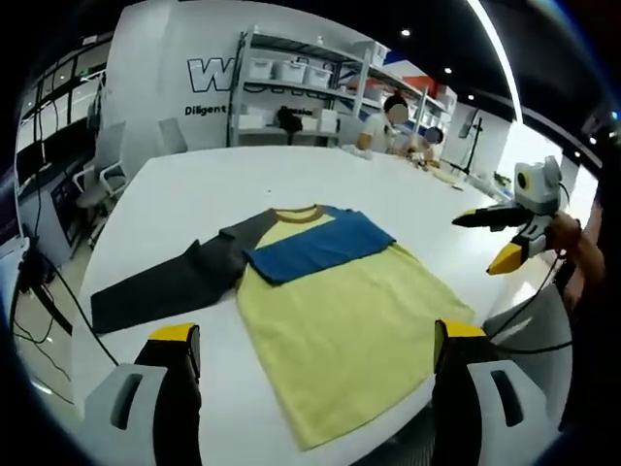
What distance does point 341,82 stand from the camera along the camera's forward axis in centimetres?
257.1

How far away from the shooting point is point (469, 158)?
1.664 m

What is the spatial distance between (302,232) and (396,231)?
24.6 cm

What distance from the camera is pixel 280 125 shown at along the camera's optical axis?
216.3cm

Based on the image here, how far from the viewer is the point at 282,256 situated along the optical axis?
0.353m

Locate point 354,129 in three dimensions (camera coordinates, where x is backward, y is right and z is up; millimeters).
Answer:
(-2134, 454, 1184)

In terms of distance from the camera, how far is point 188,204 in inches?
17.63

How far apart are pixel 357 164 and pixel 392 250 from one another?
0.716 metres

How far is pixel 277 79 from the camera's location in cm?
174.1

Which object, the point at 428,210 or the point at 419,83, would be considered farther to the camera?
the point at 419,83

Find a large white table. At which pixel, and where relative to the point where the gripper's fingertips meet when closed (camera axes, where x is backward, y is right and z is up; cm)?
[222,184], offset (-43.9, -27.5, 19.3)

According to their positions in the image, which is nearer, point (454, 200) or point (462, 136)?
point (454, 200)

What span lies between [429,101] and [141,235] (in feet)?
14.862

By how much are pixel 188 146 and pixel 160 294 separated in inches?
99.32

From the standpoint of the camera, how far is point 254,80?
156.0 cm

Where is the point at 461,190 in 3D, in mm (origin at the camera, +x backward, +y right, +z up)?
(-1159, 1025, 293)

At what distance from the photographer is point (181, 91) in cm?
160.9

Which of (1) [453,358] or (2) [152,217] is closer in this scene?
(1) [453,358]
